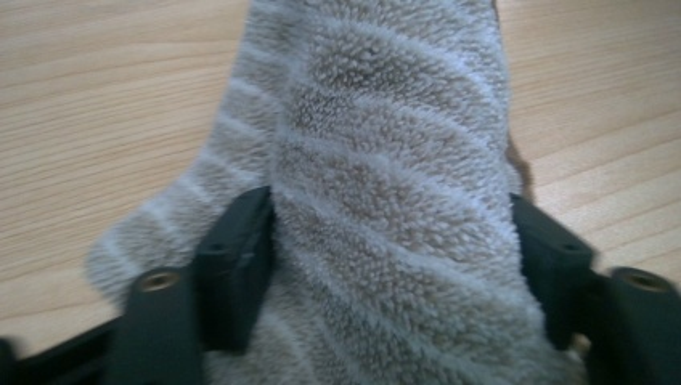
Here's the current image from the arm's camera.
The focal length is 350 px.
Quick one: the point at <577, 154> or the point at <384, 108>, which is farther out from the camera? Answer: the point at <577, 154>
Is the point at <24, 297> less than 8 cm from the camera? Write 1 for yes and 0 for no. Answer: 0
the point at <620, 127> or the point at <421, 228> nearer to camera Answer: the point at <421, 228>
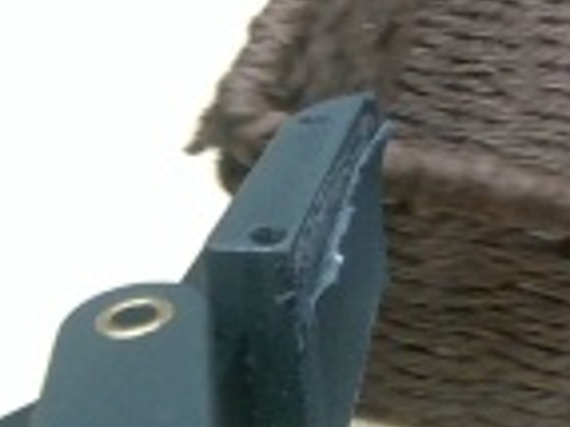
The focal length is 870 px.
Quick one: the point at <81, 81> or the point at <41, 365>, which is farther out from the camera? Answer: the point at <81, 81>
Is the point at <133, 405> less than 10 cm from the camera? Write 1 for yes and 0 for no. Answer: 1
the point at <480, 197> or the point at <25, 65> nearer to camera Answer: the point at <480, 197>
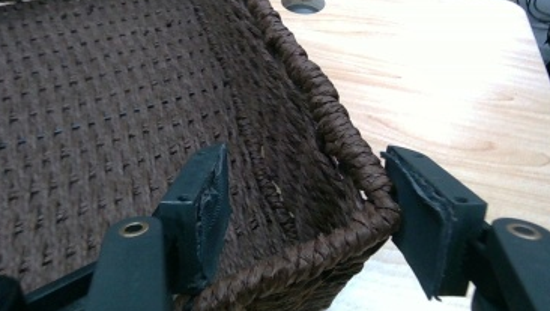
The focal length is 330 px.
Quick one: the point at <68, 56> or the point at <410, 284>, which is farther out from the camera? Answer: the point at <68, 56>
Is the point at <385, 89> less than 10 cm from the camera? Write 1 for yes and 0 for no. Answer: 0
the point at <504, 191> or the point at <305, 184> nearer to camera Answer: the point at <305, 184>
